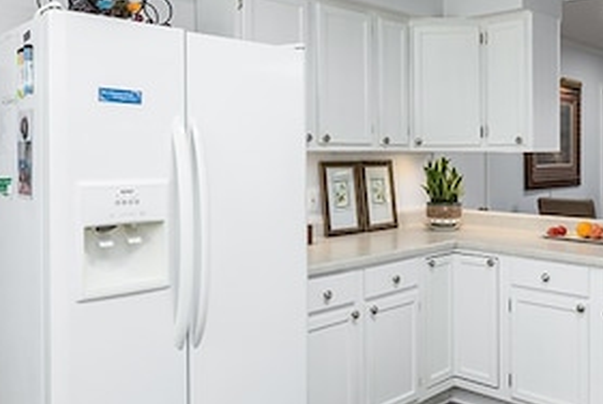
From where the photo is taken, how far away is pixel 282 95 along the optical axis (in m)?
2.21

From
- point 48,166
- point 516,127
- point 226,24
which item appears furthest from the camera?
point 516,127

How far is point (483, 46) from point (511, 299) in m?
1.50

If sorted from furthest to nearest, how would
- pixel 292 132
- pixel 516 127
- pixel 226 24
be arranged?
pixel 516 127 > pixel 226 24 > pixel 292 132

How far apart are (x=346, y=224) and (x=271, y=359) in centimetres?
146

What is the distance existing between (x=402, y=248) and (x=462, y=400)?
0.96m

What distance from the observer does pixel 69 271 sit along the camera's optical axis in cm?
179

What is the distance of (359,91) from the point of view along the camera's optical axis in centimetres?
336

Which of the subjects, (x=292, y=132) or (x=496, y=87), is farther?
(x=496, y=87)

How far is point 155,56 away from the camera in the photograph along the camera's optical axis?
6.23 ft

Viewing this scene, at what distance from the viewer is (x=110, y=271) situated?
189cm

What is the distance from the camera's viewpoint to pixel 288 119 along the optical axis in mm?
2240

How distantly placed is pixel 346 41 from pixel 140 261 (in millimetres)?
1824

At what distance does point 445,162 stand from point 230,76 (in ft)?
6.76

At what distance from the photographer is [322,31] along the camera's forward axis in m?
3.17

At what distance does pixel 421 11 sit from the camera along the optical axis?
3671 mm

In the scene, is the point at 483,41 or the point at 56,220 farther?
the point at 483,41

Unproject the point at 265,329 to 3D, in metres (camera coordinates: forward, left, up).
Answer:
(2.21, 0.12, -0.43)

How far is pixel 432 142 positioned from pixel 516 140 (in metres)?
0.48

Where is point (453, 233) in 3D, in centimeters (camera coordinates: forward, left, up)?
(366, -89, -17)

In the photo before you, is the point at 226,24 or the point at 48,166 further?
the point at 226,24

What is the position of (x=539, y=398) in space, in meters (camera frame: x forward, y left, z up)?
(3.03, -1.14, -0.93)

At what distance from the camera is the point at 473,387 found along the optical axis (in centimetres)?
331
